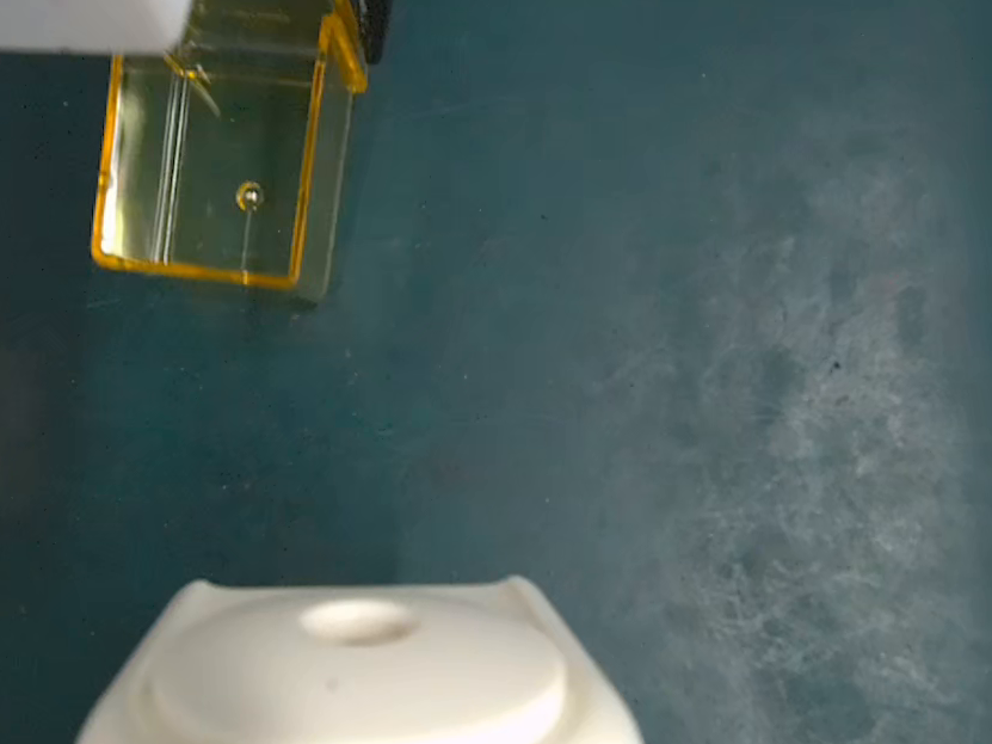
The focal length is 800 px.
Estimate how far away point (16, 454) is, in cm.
18.7
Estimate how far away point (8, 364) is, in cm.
19.0
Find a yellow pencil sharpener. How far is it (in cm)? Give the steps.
Location: (229, 220)
Opposite edges: (108, 98), (346, 137)
Span in the image = sqrt((346 - 108)^2 + (137 - 98)^2) = 241 px
True span: about 5.7 cm
Depth = focal length * true span / span in the image = 800 * 5.7 / 241 = 18.9 cm
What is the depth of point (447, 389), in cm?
17.8
